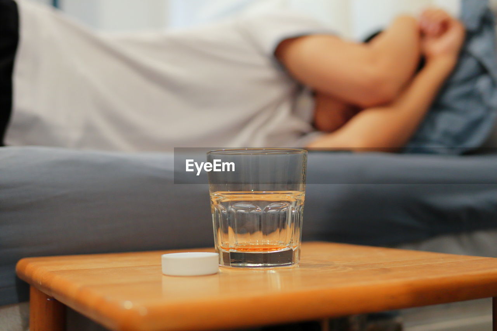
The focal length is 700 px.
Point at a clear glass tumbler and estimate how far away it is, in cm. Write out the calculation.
Location: (258, 205)
Endpoints: (257, 267), (258, 148)
Apparent span = √((258 − 257)² + (267 − 148)²) = 119 px
True span ≈ 9.4 cm
Distance = focal length × true span ÷ apparent span = 700 × 9.4 ÷ 119 = 55.3 cm
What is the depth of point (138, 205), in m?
0.717
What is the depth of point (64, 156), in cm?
70.0
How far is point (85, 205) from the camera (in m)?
0.692
